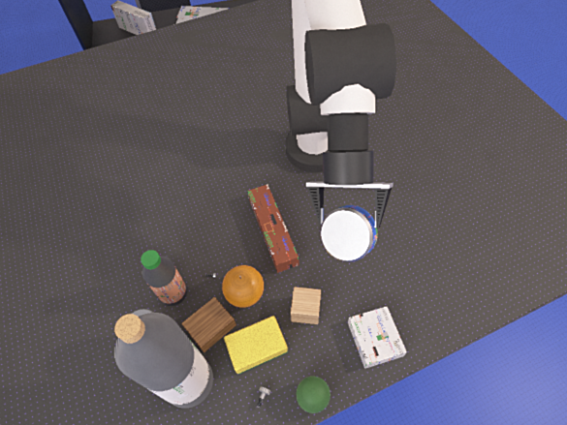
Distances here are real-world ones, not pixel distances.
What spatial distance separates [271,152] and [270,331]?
448mm

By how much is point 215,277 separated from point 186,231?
0.132m

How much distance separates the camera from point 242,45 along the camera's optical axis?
1266 millimetres

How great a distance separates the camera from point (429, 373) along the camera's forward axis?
1504 millimetres

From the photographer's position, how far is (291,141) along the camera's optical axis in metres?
1.013

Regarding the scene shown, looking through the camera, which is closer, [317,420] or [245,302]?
[317,420]

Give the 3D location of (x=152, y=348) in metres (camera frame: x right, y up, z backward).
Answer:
(-0.160, -0.166, -0.534)

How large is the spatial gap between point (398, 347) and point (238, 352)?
0.919 feet

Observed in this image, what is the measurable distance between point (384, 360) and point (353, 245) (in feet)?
0.805

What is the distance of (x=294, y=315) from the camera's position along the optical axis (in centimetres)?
78.5

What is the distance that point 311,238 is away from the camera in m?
0.913

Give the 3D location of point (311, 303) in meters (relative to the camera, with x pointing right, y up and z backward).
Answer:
(0.051, -0.165, -0.784)

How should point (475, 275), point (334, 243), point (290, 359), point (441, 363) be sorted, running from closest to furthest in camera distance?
point (334, 243)
point (290, 359)
point (475, 275)
point (441, 363)

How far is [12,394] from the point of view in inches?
30.41

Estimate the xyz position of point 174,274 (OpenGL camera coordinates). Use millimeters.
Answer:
(-195, -111, -779)

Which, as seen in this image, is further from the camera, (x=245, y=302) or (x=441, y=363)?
(x=441, y=363)

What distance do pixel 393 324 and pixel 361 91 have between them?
0.422 meters

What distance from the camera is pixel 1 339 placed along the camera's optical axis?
826 mm

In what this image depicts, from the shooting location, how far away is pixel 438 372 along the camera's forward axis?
4.936ft

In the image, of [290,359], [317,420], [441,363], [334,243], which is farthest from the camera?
[441,363]

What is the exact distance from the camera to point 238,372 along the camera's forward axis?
761 millimetres

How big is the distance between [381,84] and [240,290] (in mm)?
429

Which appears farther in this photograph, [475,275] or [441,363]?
[441,363]
